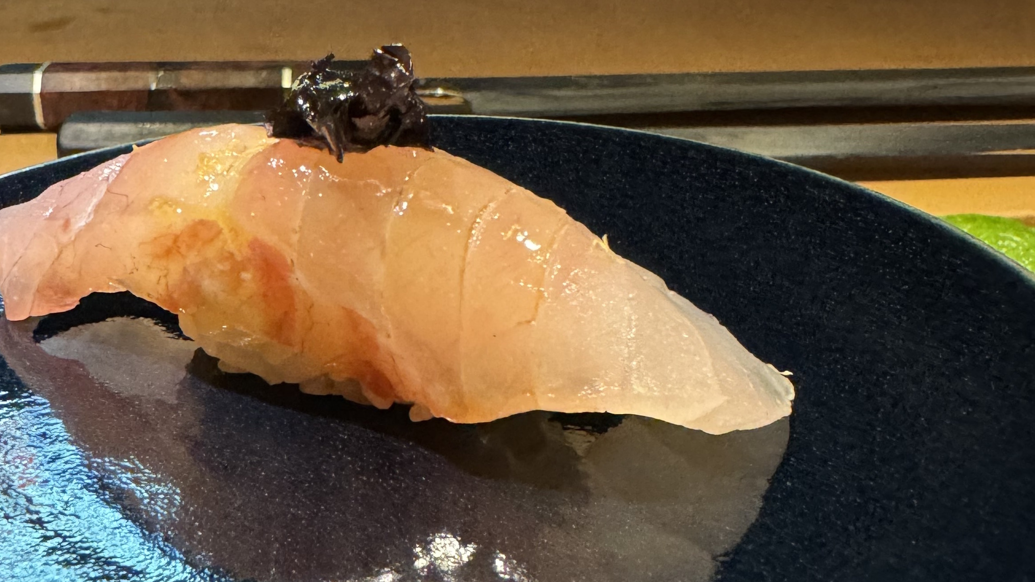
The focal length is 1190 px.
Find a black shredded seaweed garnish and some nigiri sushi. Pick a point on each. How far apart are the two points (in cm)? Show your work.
Black shredded seaweed garnish: at (355, 106), depth ≈ 11.0 cm
Nigiri sushi: at (378, 282), depth ≈ 11.3 cm
Gap in the image plane ≈ 1.6 cm
Depth gap = 11.3 − 11.0 = 0.3 cm
Straight-line distance = √(gap in the image plane² + depth gap²) = √(1.6² + 0.3²) = 1.6 cm
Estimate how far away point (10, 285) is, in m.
0.128
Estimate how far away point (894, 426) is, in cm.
10.9
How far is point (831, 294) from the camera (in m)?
0.124
